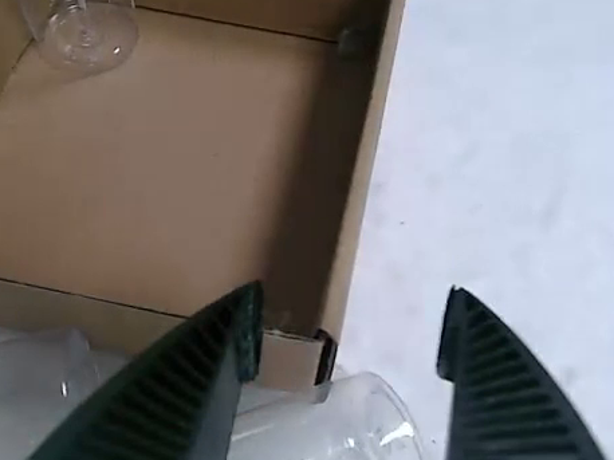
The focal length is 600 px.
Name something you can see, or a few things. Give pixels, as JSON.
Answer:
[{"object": "cardboard box", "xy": [366, 130]}, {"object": "bottle", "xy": [70, 3]}]

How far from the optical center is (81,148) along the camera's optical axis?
24.3cm

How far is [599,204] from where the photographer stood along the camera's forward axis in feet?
0.79

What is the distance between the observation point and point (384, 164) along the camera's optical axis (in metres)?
0.24

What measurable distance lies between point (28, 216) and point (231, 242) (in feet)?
0.25

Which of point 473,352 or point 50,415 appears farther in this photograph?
point 50,415

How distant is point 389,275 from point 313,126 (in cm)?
7.6

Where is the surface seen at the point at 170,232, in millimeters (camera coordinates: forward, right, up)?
(223, -50, -1)

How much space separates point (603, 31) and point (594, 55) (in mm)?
21

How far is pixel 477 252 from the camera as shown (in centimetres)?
22.3

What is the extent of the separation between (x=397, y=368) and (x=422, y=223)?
5.9cm

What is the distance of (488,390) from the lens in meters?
0.10

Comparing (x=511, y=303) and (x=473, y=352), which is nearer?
(x=473, y=352)

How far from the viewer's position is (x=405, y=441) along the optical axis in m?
0.18

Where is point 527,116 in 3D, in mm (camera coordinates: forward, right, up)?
(265, 96, 50)

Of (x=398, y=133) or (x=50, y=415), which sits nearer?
(x=50, y=415)

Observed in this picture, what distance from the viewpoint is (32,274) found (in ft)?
0.69

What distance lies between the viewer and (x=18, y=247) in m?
0.22
